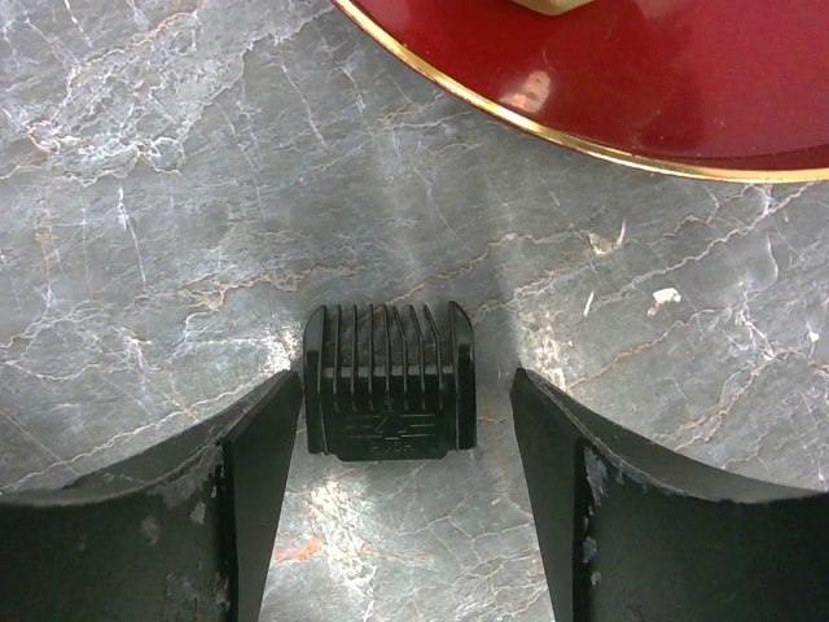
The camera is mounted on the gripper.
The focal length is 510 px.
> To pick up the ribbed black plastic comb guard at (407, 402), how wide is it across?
4.7 centimetres
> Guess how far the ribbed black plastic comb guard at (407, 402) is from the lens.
13.6 centimetres or so.
